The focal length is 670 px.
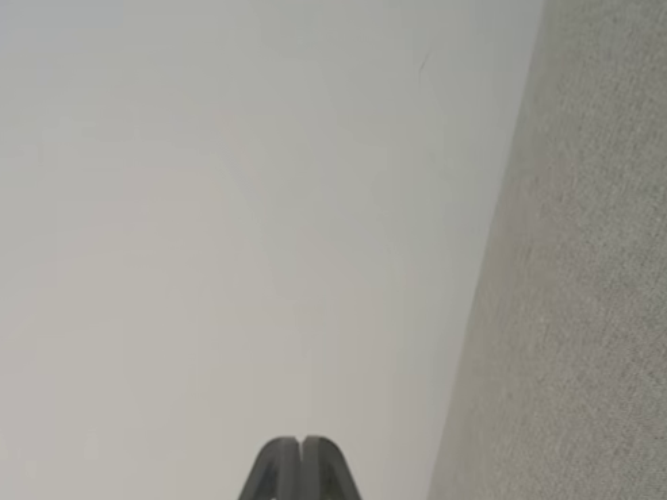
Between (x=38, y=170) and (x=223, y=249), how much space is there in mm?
161

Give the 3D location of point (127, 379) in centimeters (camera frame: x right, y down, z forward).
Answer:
(-19.2, 12.1, 60.6)

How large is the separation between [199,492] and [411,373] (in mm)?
251

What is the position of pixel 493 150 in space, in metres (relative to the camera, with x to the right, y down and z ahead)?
(0.134, -0.081, 0.588)

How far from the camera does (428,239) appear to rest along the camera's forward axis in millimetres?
611

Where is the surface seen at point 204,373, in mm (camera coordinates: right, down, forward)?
(-121, 117, 617)

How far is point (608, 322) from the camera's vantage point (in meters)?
0.246

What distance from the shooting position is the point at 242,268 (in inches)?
23.27

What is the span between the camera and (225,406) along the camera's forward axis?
632mm

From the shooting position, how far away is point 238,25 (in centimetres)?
52.6

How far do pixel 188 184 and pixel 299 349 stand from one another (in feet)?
0.593

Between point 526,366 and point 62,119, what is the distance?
0.396 metres

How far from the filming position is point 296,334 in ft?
2.007

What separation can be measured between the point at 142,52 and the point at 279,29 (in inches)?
4.12

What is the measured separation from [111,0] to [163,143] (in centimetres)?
10.8

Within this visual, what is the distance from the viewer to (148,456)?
637mm

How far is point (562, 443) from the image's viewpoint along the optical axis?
271 mm

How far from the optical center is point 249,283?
23.46 inches
